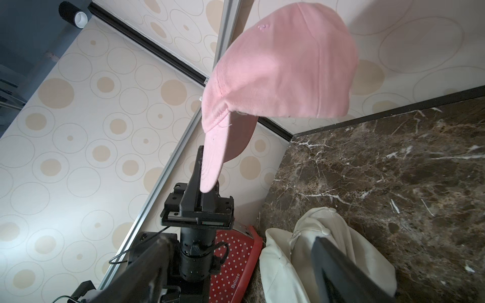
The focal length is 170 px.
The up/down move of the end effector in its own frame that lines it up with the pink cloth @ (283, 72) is seventy-nine millimetres up.
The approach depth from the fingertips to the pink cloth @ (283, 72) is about ninety millimetres.
